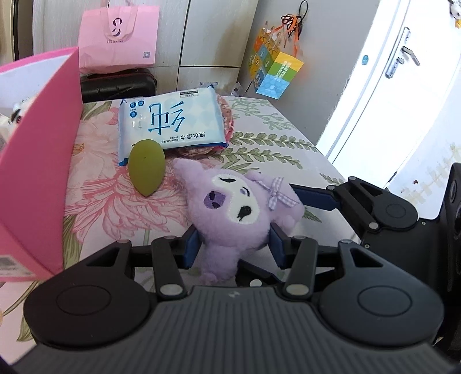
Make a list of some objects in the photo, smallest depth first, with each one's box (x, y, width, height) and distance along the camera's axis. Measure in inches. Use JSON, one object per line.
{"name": "green makeup sponge", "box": [128, 139, 37, 58], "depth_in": 7.6}
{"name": "wet wipes pack", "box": [118, 87, 109, 79], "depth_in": 9.1}
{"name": "pink scrunchie", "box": [176, 95, 58, 62], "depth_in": 9.4}
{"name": "pink paper bag", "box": [78, 0, 81, 74], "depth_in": 22.7}
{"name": "black case", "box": [81, 68, 75, 35], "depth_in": 26.2}
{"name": "colorful paper bag", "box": [249, 27, 55, 72], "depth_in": 26.9}

